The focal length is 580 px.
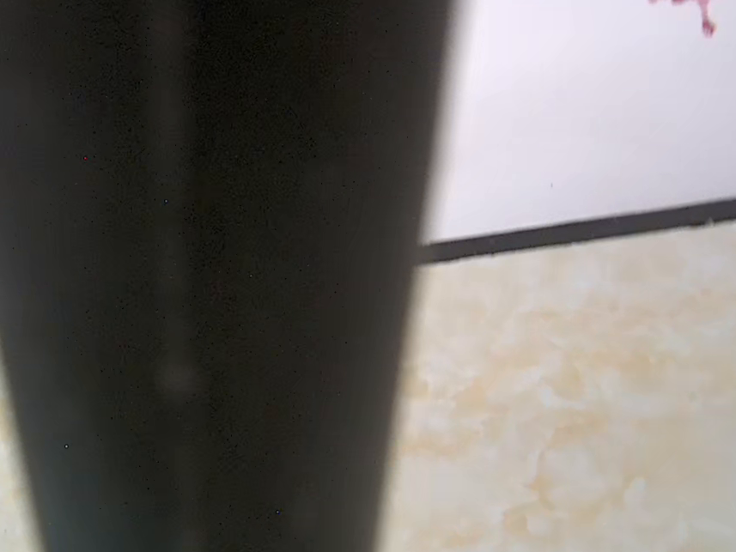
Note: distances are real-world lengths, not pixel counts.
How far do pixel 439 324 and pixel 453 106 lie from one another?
153mm

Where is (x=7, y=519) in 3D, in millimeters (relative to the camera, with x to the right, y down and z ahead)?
(-269, 172, 374)

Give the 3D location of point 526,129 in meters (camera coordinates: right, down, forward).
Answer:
(0.111, -0.103, 0.491)

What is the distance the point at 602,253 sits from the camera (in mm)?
493

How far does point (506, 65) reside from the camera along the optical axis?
0.457 meters

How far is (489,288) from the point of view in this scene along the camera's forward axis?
480mm

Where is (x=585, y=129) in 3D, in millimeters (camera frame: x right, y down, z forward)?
(153, -101, 498)

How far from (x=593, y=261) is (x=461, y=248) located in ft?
0.320

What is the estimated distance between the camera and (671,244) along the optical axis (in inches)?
19.43

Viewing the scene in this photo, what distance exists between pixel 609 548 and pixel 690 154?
0.298 m

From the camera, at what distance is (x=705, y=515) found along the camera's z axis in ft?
1.201

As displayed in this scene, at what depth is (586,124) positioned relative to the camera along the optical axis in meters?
0.495

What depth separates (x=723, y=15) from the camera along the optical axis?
1.504ft

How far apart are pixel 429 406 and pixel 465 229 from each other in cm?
17.6

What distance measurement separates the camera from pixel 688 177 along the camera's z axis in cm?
53.3

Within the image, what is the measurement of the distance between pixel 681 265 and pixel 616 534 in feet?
0.654

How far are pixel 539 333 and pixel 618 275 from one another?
7.4cm

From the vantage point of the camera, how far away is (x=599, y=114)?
0.491 metres
